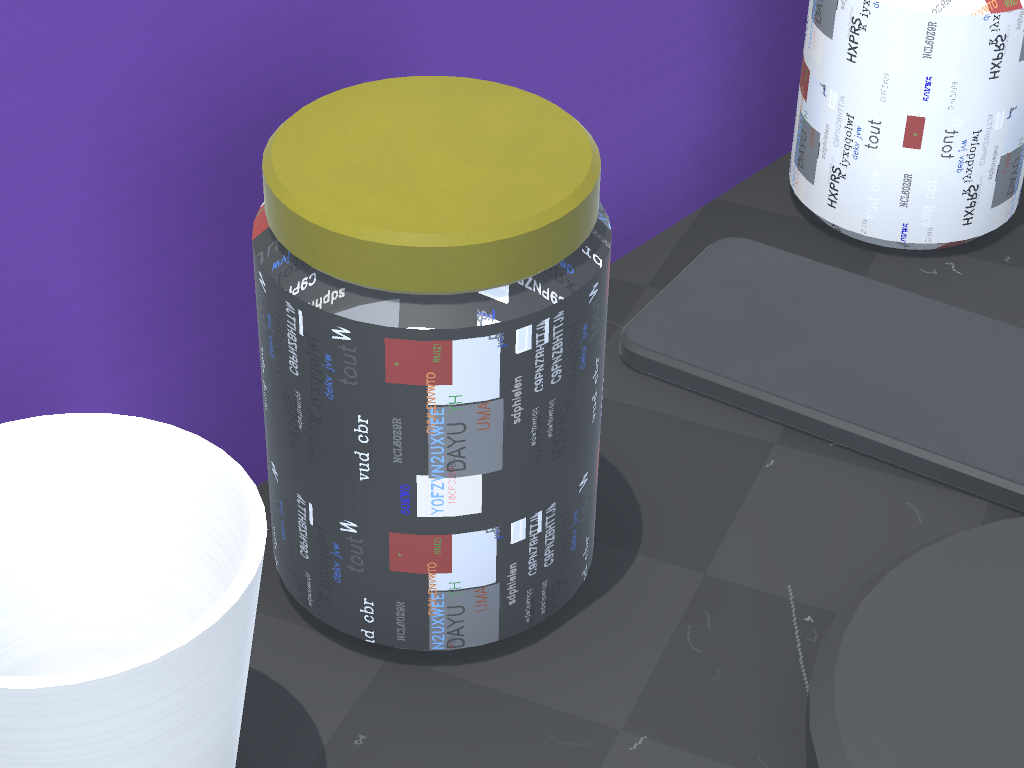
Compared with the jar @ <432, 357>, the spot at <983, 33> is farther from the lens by 16 cm.
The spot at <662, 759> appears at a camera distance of 44 cm.
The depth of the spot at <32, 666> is 43 cm.
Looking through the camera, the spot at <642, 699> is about 45 cm away.
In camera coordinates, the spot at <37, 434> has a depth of 41 cm.
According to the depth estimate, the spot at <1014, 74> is 58 cm from the camera.
